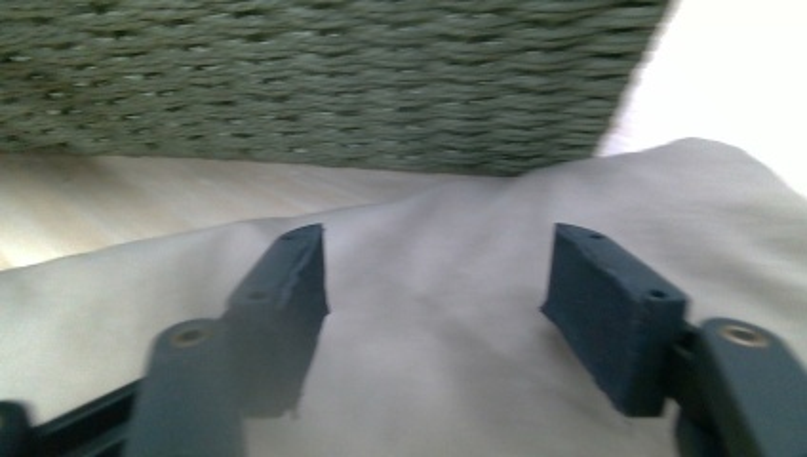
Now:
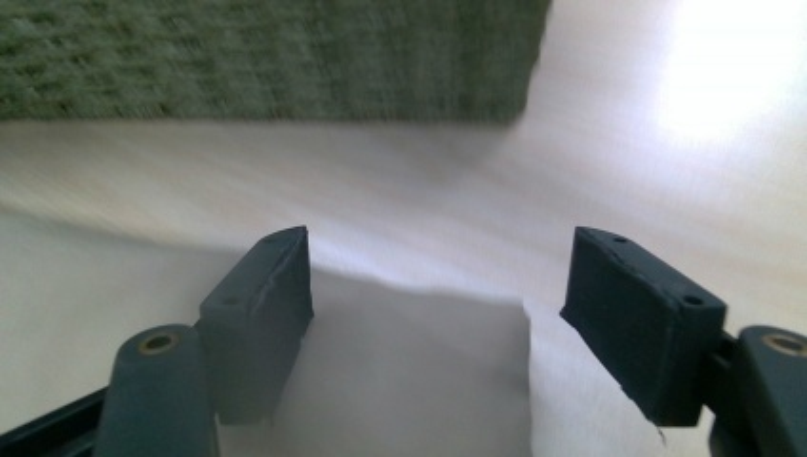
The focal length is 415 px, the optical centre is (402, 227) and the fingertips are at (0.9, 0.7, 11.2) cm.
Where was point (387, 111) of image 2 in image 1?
[439, 153]
